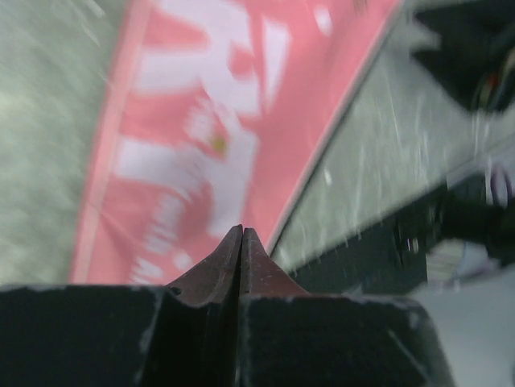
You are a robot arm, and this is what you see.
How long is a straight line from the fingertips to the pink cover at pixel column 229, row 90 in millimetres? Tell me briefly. Looks like 156 mm.
